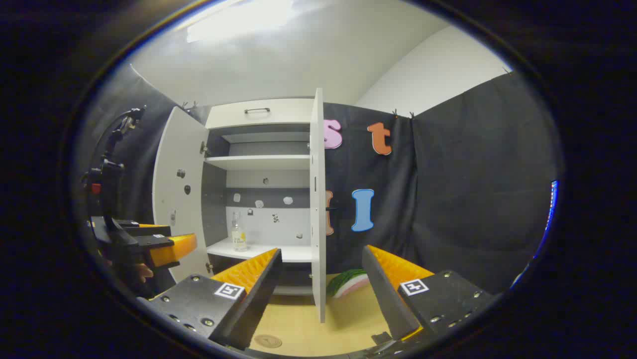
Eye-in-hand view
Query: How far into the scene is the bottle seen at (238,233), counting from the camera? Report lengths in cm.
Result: 61.9 cm
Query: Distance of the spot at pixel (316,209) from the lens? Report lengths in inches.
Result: 14.2 in
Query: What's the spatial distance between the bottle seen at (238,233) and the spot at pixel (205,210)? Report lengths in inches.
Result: 7.5 in
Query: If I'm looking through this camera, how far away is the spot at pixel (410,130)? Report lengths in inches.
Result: 43.6 in
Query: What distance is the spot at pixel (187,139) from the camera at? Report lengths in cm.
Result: 41.9 cm
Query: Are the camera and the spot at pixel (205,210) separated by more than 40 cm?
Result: yes
